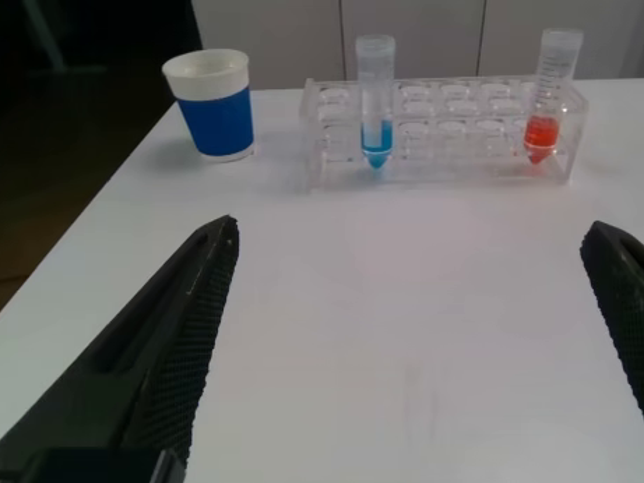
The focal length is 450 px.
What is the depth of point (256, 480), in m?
0.22
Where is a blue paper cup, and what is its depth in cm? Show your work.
Pixel: (222, 110)
Edges: (204, 51), (212, 158)
Size in pixels = sqrt((212 - 204)^2 + (158 - 51)^2) = 107 px
True size ≈ 10.6 cm
Depth = focal length * true size / size in pixels = 450 * 10.6 / 107 = 44.6 cm
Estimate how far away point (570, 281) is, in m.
0.32
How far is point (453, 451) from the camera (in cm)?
22.9
